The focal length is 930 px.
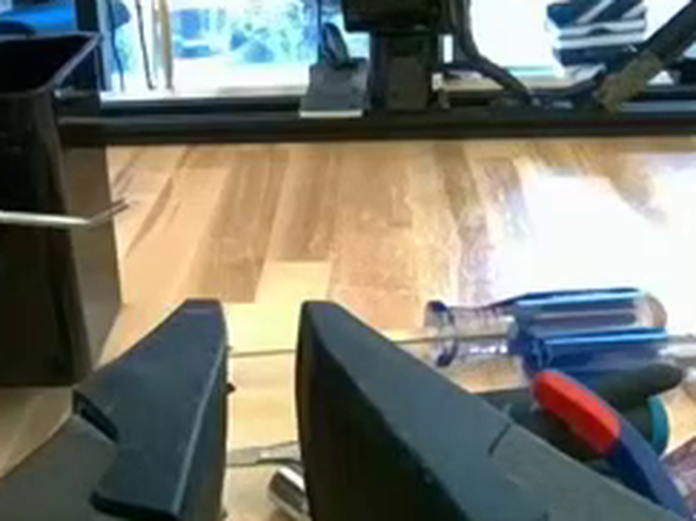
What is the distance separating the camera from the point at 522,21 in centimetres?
343.5

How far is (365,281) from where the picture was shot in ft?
1.763

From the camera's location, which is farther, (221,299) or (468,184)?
(468,184)

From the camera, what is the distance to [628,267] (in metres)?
0.551

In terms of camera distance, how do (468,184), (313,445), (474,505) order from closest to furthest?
(474,505), (313,445), (468,184)

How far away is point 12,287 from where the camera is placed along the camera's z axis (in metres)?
0.364

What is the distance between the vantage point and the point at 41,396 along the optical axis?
0.426 m

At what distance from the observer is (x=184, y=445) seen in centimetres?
7.0

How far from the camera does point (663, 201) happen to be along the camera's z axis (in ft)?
2.087

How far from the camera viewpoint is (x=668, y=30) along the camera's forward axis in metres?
0.742

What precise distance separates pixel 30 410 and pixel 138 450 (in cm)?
37.7

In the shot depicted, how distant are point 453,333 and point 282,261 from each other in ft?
0.472

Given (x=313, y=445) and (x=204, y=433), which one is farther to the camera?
(x=313, y=445)

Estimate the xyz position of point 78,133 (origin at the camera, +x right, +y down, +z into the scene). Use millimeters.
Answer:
(-110, -52, 367)

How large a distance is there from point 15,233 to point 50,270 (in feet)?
0.069

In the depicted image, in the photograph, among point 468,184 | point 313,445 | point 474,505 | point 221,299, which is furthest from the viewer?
point 468,184

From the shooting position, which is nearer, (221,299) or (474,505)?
(474,505)

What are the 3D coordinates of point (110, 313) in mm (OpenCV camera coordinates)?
(-110, 25, 422)

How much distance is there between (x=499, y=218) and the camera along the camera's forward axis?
61.6cm

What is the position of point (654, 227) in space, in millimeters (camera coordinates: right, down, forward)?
(176, -21, 599)

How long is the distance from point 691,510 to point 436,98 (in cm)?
47.2

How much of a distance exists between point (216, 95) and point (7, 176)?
0.518m

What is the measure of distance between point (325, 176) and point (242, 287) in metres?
0.186
